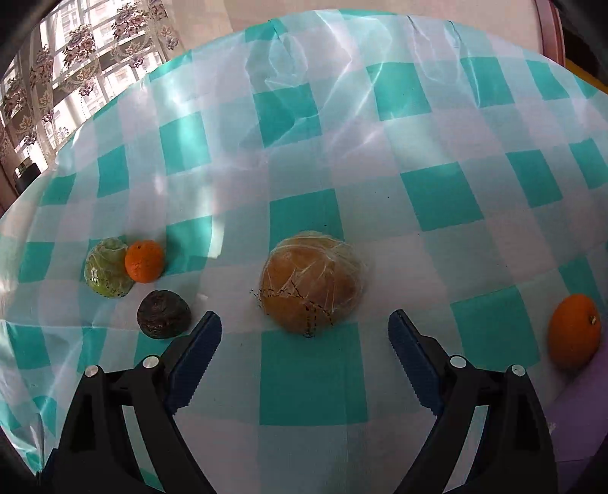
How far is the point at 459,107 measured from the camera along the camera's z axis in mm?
157

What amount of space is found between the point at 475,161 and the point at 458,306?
0.130 metres

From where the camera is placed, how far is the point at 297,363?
118mm

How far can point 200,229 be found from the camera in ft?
0.661

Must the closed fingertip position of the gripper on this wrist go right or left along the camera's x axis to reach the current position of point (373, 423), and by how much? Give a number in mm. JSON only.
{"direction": "right", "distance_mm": 32}

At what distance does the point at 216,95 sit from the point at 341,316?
21.4cm

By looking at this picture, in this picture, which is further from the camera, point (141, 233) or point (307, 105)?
point (141, 233)

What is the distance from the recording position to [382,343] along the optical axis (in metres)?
0.114

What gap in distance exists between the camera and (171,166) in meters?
0.207

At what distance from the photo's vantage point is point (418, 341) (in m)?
0.080

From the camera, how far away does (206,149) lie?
7.92 inches

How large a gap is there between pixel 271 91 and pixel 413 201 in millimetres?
155

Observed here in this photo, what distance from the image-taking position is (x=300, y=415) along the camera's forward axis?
0.323 feet

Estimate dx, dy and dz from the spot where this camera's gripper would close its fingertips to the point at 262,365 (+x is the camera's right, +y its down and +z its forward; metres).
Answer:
(-0.025, 0.028, -0.009)

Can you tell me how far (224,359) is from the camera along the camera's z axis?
0.127 meters

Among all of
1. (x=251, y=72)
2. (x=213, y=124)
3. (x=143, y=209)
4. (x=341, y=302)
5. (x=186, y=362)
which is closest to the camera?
(x=186, y=362)

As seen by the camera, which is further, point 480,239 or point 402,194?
point 402,194

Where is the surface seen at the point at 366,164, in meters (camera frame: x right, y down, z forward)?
(0.052, -0.075, 0.187)

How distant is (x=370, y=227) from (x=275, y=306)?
0.088m

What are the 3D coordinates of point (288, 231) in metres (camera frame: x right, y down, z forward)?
(-0.013, -0.016, 0.179)

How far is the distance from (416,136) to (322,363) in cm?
19.4

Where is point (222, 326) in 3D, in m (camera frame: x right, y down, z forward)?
(-0.054, 0.049, 0.142)

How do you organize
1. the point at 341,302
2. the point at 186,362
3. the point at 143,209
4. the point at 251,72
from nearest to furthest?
the point at 186,362 < the point at 341,302 < the point at 251,72 < the point at 143,209

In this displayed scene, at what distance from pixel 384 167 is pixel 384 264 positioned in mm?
89

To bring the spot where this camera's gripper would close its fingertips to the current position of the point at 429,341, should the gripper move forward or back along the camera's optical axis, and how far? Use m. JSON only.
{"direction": "back", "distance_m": 0.050}

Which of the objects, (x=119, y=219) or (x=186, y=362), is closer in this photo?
(x=186, y=362)

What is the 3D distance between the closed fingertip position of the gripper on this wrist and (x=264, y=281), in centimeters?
3.2
